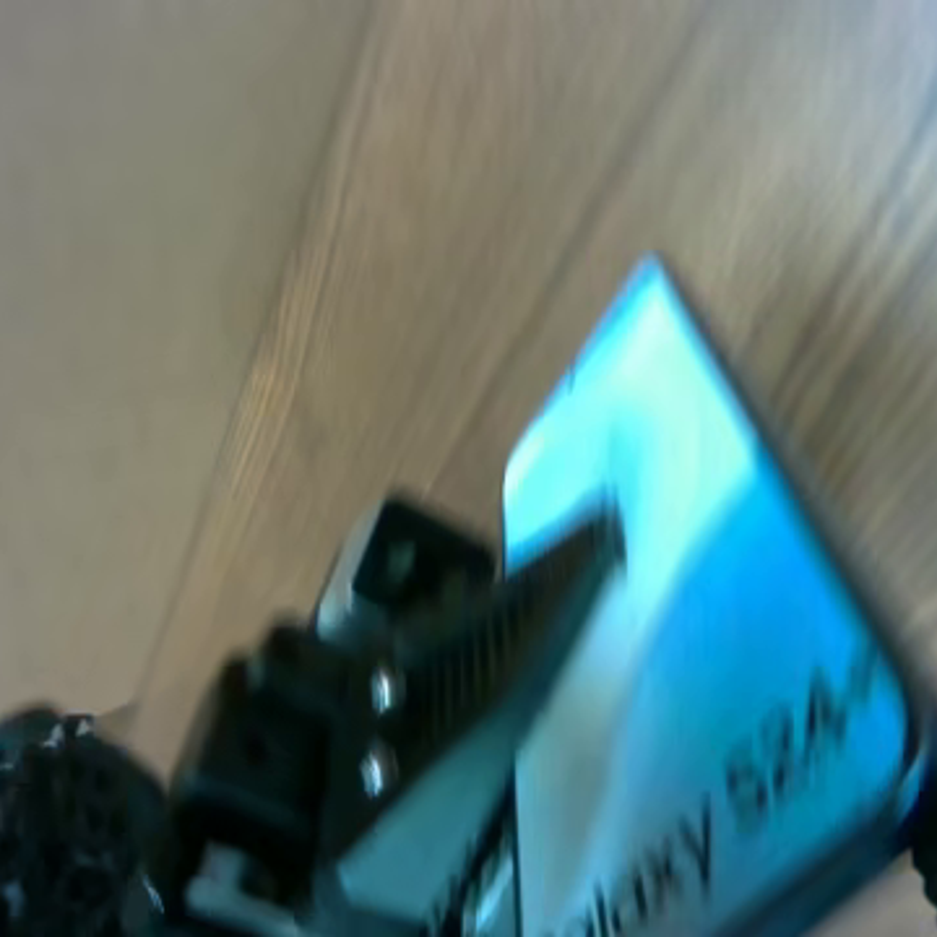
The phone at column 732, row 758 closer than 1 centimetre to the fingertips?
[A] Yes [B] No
[B] No
